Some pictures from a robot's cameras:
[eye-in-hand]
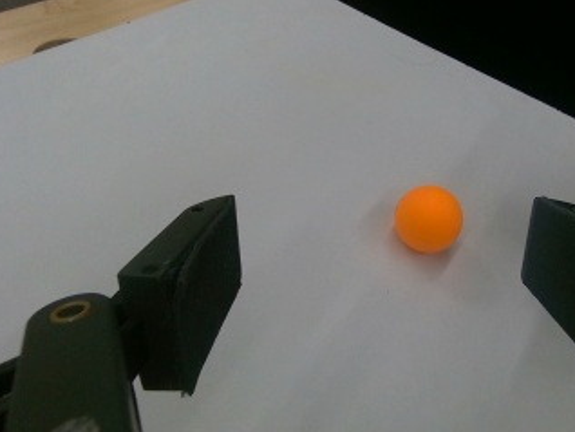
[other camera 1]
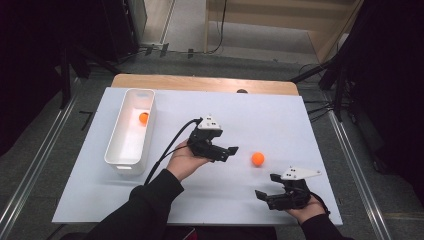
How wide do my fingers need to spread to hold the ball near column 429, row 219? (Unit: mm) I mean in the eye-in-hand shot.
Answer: Approximately 39 mm.
